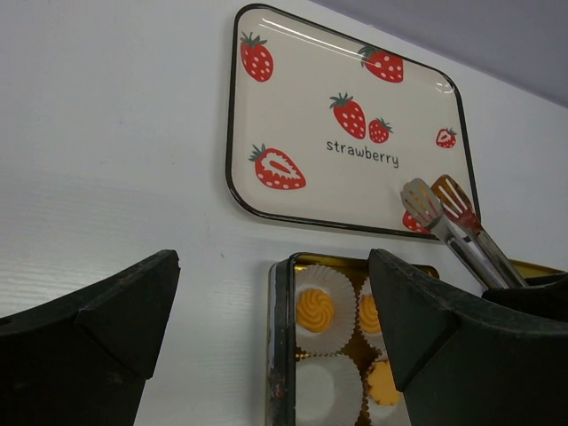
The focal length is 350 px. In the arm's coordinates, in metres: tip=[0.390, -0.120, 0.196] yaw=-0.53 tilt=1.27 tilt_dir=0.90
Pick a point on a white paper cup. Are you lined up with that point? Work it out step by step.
White paper cup: pixel (328, 381)
Spot straight below the gripper: (197, 300)
Gap right in the picture ≈ 0.127 m
Gap up in the picture ≈ -0.070 m
Picture right, in the arm's axes = (cos(yaw), sin(yaw)) = (cos(-0.53), sin(-0.53)) = (0.863, -0.506)
Picture up, in the arm's axes = (-sin(yaw), cos(yaw)) = (0.506, 0.863)
Move = gap right × picture right + gap up × picture up = 0.127 × (0.863, -0.506) + (-0.070) × (0.506, 0.863) = (0.074, -0.125) m
Goal = tip + move = (0.390, -0.120) + (0.074, -0.125) = (0.464, -0.245) m
Distance to move = √(0.074² + (-0.125)²) = 0.145 m
Lined up (within 0.02 m)? 0.145 ≥ 0.02, so no
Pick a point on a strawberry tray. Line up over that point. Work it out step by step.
Strawberry tray: pixel (338, 119)
Spot straight below the gripper: (197, 300)
Gap right in the picture ≈ 0.151 m
Gap up in the picture ≈ 0.222 m
Picture right, in the arm's axes = (cos(yaw), sin(yaw)) = (cos(-0.53), sin(-0.53)) = (0.863, -0.506)
Picture up, in the arm's axes = (-sin(yaw), cos(yaw)) = (0.506, 0.863)
Move = gap right × picture right + gap up × picture up = 0.151 × (0.863, -0.506) + 0.222 × (0.506, 0.863) = (0.243, 0.115) m
Goal = tip + move = (0.390, -0.120) + (0.243, 0.115) = (0.633, -0.005) m
Distance to move = √(0.243² + 0.115²) = 0.269 m
Lined up before the move (within 0.02 m)? 0.269 ≥ 0.02, so no
